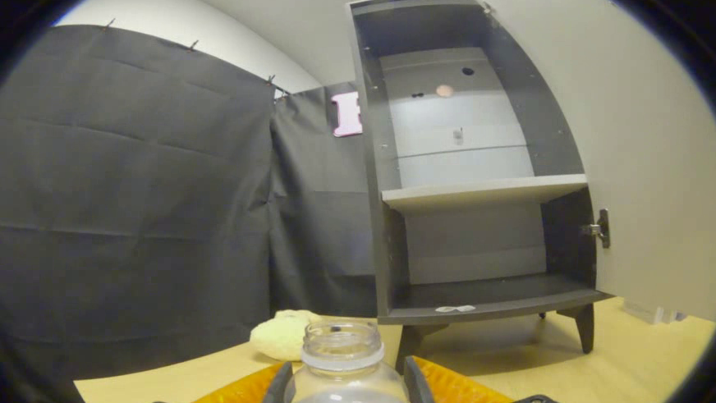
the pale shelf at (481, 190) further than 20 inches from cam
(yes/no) No.
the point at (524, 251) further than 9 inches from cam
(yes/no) Yes.
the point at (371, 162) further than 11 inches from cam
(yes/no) Yes.
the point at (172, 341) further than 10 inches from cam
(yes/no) Yes.
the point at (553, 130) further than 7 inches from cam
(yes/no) Yes.
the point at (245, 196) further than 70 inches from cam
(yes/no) No.
